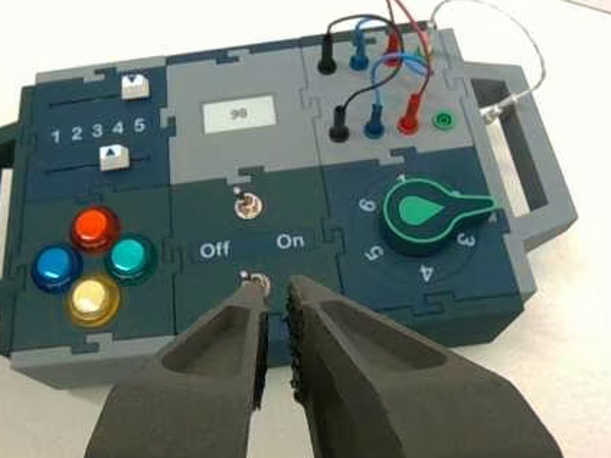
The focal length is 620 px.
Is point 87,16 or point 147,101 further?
point 87,16

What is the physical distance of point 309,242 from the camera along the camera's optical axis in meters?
0.374

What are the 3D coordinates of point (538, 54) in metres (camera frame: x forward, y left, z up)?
(0.536, -0.197, 0.150)

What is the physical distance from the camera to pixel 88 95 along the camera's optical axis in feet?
1.380

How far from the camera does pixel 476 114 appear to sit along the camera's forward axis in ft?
1.340

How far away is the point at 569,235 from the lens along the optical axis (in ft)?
1.538

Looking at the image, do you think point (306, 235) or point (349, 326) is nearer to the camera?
point (349, 326)

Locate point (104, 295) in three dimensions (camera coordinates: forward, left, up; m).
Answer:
(0.354, 0.119, -0.039)

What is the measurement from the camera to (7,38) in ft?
1.825

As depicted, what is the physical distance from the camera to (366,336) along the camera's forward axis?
4.17 inches

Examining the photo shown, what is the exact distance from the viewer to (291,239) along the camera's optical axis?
37.5cm

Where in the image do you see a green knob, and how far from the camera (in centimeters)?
[424, 208], 36.0 centimeters

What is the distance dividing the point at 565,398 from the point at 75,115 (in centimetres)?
37.9

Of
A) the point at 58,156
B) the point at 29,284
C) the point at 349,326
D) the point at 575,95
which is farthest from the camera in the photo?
the point at 575,95

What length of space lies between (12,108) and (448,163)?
382 millimetres

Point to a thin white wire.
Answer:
(512, 18)

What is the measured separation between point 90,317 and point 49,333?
27 millimetres

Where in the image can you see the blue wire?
[376,120]

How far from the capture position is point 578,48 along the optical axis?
53.8 cm

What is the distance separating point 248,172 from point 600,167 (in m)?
0.279
